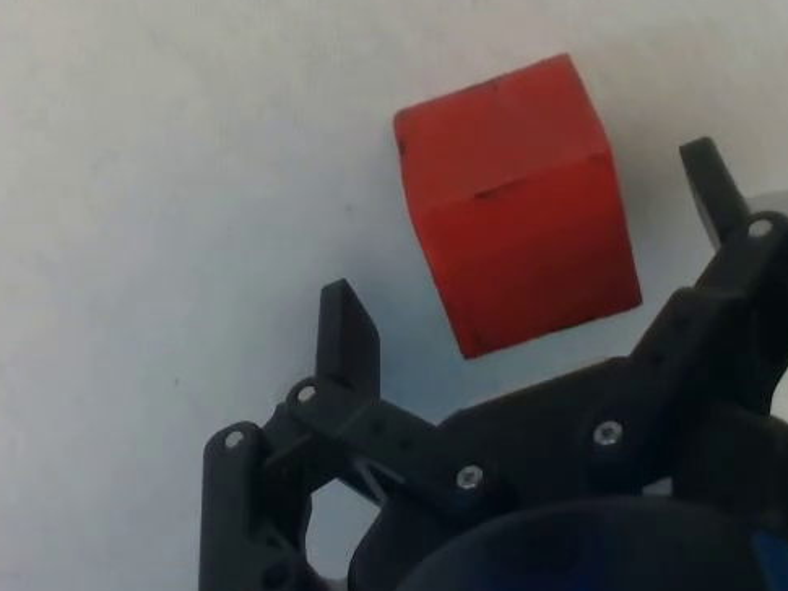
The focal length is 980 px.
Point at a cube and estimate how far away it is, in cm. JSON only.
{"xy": [517, 202], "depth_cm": 23.1}
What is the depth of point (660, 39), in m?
0.261
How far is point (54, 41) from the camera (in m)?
0.246
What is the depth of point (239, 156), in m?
0.271
